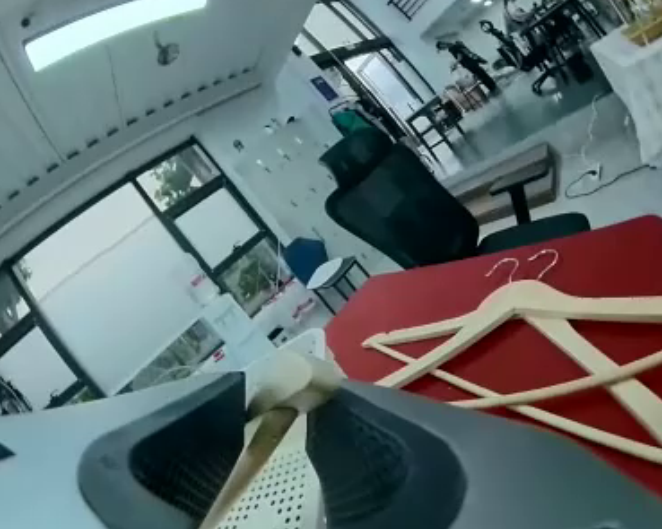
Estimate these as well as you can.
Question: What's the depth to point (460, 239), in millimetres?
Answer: approx. 1095 mm

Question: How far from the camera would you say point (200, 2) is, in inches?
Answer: approx. 46.1 in

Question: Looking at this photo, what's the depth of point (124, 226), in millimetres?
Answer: approx. 2362 mm

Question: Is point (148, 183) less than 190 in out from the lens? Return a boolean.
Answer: true

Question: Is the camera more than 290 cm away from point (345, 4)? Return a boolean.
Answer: true

